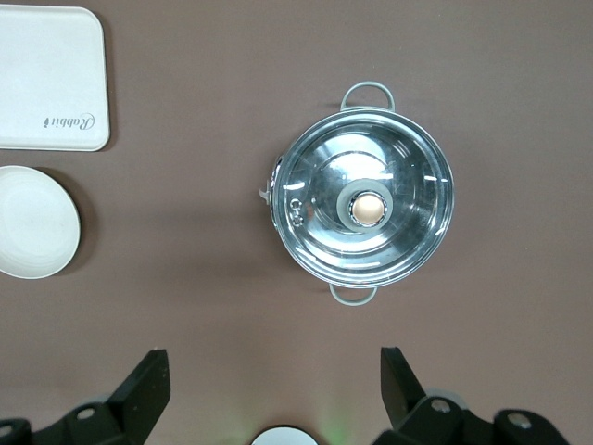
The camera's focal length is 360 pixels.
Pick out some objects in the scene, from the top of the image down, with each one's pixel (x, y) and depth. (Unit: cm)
silver pot with lid: [363, 197], 43.9 cm
white round object: [369, 209], 43.4 cm
white round plate: [40, 227], 63.3 cm

